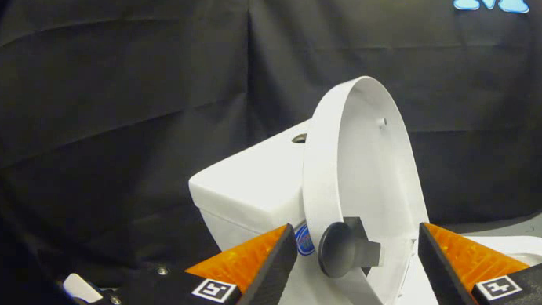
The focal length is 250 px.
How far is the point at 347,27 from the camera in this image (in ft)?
3.030

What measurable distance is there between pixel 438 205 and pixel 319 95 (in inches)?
33.23

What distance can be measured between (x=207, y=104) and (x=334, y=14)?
695mm

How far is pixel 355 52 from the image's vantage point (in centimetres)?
95.2

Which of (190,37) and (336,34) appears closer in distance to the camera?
(190,37)

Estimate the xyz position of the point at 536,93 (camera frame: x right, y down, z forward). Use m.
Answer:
(1.137, -0.258, 0.614)

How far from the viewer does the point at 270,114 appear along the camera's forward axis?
3.684 feet

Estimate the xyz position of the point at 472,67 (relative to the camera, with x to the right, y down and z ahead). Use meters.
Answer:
(0.817, -0.395, 0.742)

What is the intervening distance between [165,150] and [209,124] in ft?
0.736

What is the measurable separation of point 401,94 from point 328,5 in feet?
1.869

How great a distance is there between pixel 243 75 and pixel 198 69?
0.774ft

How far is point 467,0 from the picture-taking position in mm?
635

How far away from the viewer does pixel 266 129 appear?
116.2cm

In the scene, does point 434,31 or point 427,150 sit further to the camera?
point 427,150

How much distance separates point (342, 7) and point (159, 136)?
951 millimetres

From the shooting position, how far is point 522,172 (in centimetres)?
76.5

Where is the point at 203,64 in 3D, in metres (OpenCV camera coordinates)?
(-0.283, -0.361, 0.901)

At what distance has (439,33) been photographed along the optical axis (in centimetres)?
76.1

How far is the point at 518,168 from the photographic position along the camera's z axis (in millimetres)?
769

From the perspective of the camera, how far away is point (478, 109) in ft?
2.588
